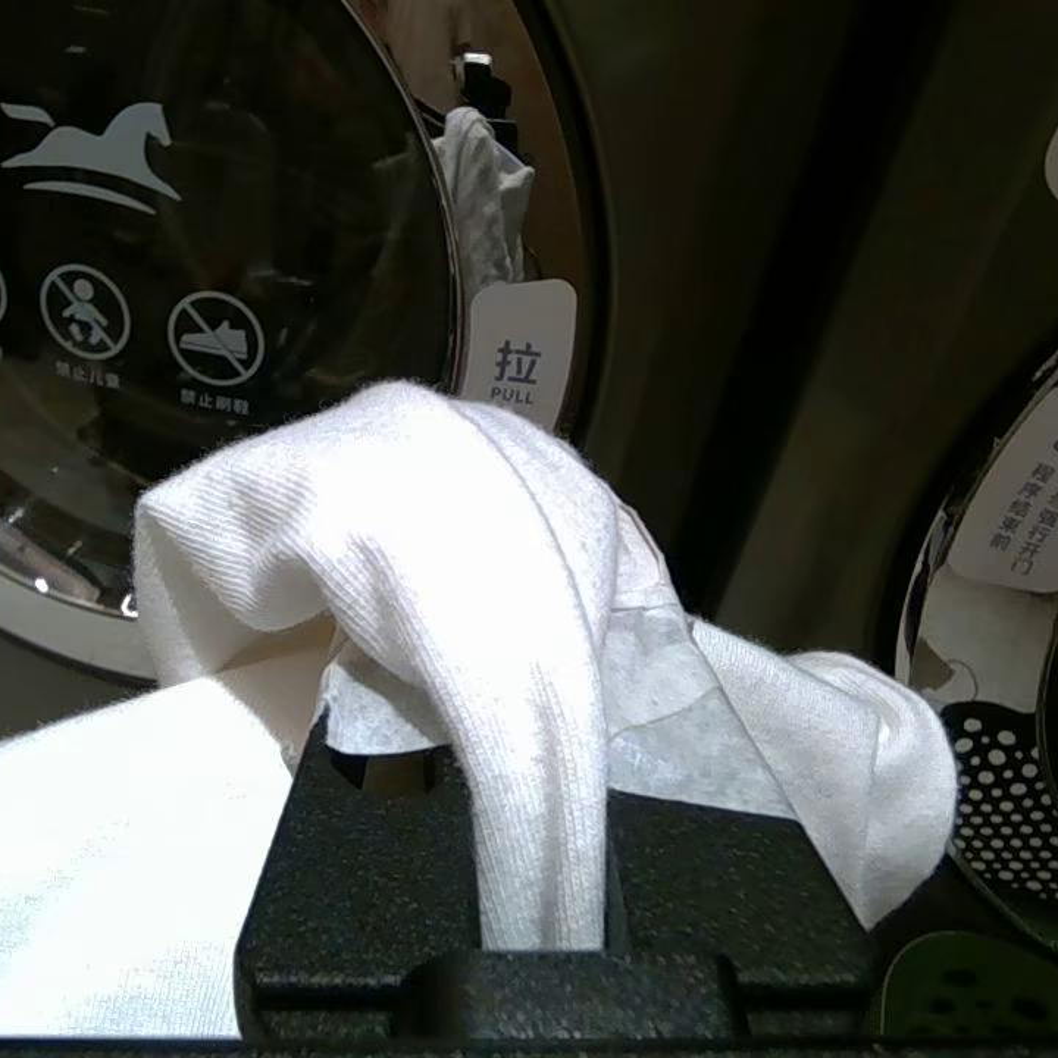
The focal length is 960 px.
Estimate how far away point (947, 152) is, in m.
0.37
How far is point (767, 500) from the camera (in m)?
0.49
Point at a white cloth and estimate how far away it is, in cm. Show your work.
Pixel: (487, 174)
Opposite edges: (474, 109), (508, 280)
Apparent size = √((508 - 474)² + (280 - 109)²) = 174 px
Real size ≈ 7.6 cm
Distance from the camera = focal length · real size / apparent size = 960 · 7.6 / 174 = 41.9 cm
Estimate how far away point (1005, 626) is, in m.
0.45
